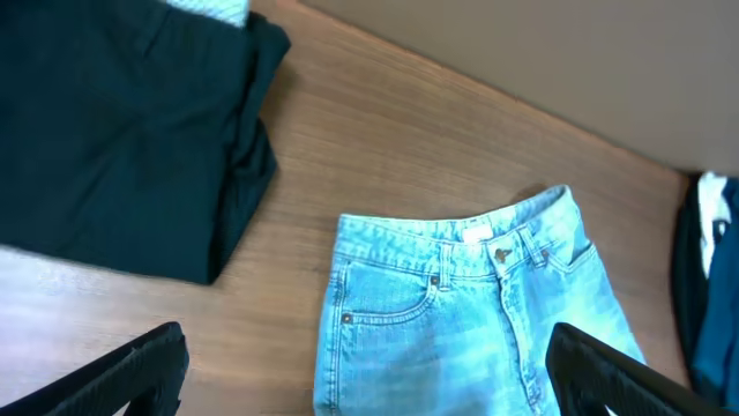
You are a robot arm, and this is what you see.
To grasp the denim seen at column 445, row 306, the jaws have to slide right.
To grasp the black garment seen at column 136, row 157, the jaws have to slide left.
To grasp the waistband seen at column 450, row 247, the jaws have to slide right.
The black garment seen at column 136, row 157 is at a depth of twenty-seven centimetres.
